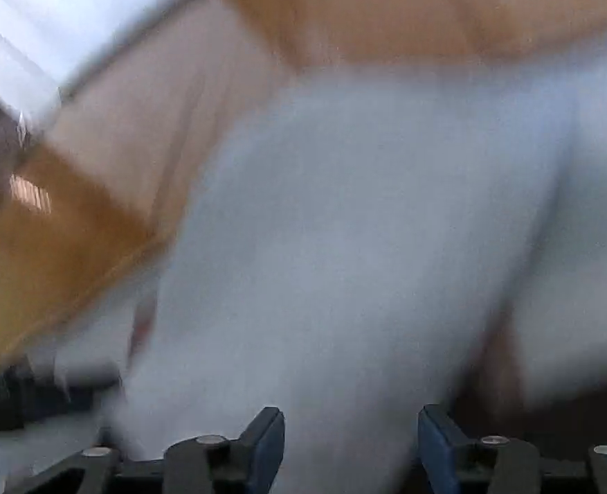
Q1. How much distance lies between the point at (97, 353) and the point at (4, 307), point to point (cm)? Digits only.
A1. 42

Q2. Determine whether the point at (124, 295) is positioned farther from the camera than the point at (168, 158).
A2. no

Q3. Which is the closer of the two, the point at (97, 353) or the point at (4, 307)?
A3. point at (97, 353)

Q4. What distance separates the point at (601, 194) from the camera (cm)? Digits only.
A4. 20

